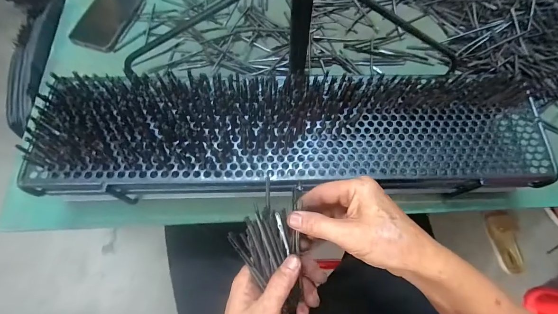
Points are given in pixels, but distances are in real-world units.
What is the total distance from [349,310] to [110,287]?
0.835m

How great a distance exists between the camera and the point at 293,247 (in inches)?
10.81

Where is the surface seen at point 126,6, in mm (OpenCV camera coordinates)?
(-274, -270, 509)

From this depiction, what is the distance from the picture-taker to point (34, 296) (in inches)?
37.98

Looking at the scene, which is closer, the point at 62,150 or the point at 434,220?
the point at 62,150

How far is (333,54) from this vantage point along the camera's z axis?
18.63 inches

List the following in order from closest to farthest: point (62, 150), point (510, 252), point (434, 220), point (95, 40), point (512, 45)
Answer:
point (62, 150), point (512, 45), point (95, 40), point (510, 252), point (434, 220)

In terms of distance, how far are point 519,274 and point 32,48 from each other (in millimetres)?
1404

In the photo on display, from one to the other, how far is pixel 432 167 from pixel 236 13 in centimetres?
42.1

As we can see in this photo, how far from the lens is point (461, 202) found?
0.387 m

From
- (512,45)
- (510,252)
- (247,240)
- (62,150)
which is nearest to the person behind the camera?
(247,240)

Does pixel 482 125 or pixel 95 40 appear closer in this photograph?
pixel 482 125

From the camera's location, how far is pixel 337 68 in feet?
1.520

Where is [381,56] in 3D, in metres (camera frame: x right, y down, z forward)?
(0.179, -0.174, 0.472)

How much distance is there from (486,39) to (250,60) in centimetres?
39.7

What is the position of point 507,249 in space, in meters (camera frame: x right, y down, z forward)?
(0.784, 0.316, 0.927)

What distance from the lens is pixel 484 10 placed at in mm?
464

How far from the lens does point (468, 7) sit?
1.565 ft

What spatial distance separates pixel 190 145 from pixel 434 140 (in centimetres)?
28.8

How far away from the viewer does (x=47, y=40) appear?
0.478 metres

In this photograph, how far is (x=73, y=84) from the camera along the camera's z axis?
32.9 centimetres

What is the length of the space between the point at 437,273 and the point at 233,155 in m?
0.226

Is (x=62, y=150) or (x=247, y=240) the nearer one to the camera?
(x=247, y=240)
